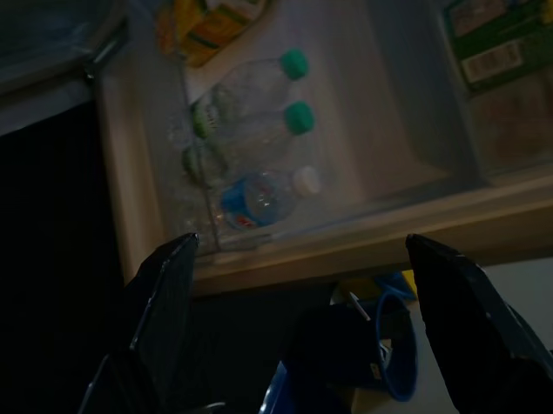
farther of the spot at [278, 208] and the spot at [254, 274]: The spot at [254, 274]
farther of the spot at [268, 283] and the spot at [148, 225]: The spot at [148, 225]
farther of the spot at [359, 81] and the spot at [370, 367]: The spot at [370, 367]
